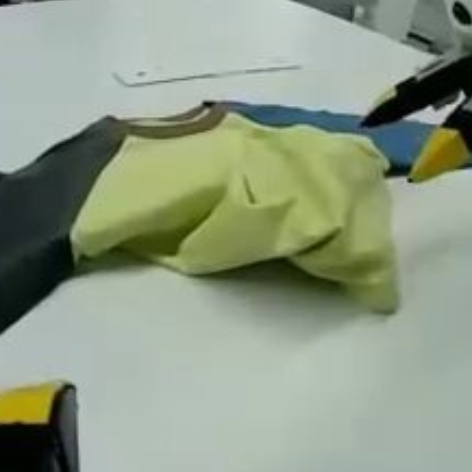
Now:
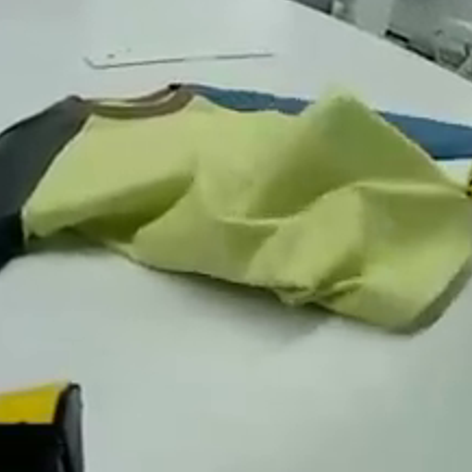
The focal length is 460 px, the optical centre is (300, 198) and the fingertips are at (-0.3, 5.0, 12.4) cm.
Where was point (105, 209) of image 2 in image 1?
[148, 227]
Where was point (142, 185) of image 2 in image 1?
[182, 201]
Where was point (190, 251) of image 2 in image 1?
[230, 262]
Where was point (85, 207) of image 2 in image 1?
[130, 226]
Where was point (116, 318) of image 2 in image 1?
[164, 332]
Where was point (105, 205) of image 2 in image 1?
[148, 222]
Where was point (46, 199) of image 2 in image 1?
[92, 220]
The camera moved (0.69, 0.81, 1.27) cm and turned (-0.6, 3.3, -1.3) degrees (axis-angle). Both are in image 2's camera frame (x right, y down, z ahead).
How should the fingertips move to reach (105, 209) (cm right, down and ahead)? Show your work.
Match in image 1: (148, 227)
Lens distortion: too large to triangulate
Depth by eye ≈ 26.3 cm
Right of the camera ≈ -11.9 cm
Down from the camera ≈ 0.7 cm
From the fingertips = (right, down, depth) - fingertips = (-11.9, 0.7, 26.3) - (-0.3, 5.0, 12.4) = (-11.6, -4.3, 13.9) cm
Between the fingers? no
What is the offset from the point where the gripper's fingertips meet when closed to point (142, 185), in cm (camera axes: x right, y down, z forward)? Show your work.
Match in image 1: (182, 201)
Lens distortion: too large to triangulate
Depth by eye ≈ 26.9 cm
Right of the camera ≈ -9.7 cm
Down from the camera ≈ -0.8 cm
From the fingertips = (right, down, depth) - fingertips = (-9.7, -0.8, 26.9) - (-0.3, 5.0, 12.4) = (-9.4, -5.8, 14.5) cm
Between the fingers? no
